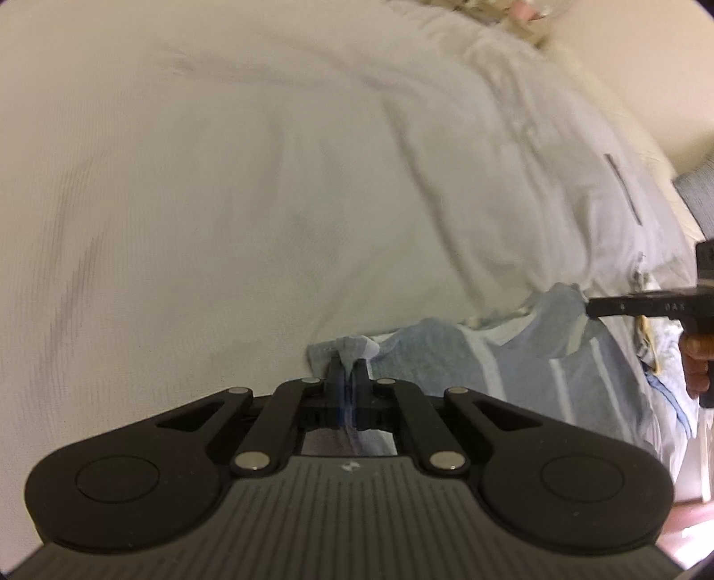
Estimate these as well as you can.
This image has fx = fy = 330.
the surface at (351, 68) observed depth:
34.5 centimeters
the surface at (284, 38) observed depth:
32.3 centimeters
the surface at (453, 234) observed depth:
27.6 centimeters
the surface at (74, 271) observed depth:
13.6 centimeters
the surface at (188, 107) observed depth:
22.0 centimeters
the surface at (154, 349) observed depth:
14.3 centimeters
